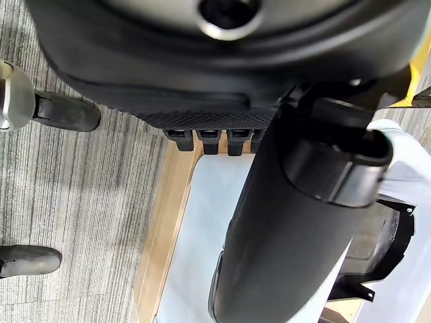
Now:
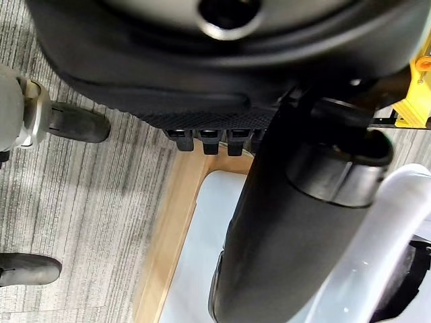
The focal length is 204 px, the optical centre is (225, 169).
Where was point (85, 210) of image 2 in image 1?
[81, 199]
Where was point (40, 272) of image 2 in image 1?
[41, 262]
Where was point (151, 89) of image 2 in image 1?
on the gripper
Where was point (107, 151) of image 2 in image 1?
[99, 139]
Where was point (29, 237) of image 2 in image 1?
[26, 228]
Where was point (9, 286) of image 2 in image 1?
[11, 277]
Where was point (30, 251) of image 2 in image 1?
[29, 242]
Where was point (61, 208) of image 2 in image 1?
[57, 198]
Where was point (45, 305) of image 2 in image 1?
[47, 294]
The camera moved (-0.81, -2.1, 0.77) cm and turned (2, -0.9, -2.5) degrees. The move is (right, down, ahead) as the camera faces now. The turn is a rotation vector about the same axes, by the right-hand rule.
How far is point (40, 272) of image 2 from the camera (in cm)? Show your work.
Same point in image 1: (41, 262)
Lens distortion: small
With the camera's turn undone = (41, 262) rotated by (-2, 0.9, 2.5) degrees = (40, 261)
Shift in y = 261 - 272 = -11 px
Pixels from centre = 261 - 169 = 92 px
Depth = (focal length · move down - pixels from centre · move ahead) / shift = (204 · (-2.1) - 92 · 0.77) / (-11) = (-428.4 - 70.84) / (-11) = -499.24 / (-11) = 45.4 cm
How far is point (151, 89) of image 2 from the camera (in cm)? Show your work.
Same point in image 1: it moves with the camera, so can't triangulate
Depth ≈ 5.6 cm
